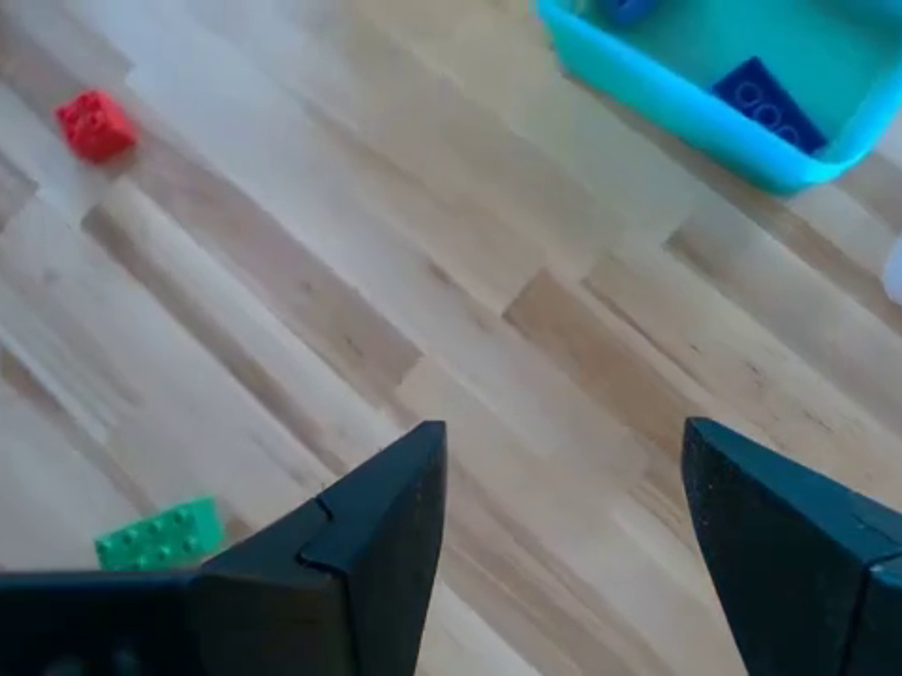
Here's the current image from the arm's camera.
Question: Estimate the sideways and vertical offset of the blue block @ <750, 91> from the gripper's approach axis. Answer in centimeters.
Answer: 11.8 cm right, then 6.7 cm up

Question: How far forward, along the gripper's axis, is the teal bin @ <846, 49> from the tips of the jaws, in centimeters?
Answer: 29.1 cm

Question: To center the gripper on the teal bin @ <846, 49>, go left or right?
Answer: Right

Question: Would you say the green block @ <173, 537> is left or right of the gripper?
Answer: Left

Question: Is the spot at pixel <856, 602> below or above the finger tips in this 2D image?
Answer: Below

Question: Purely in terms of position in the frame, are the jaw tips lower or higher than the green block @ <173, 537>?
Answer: Higher

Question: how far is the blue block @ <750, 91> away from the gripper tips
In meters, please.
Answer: 0.296 m

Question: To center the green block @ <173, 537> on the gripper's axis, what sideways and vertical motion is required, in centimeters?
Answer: 20.3 cm left, then 16.9 cm down

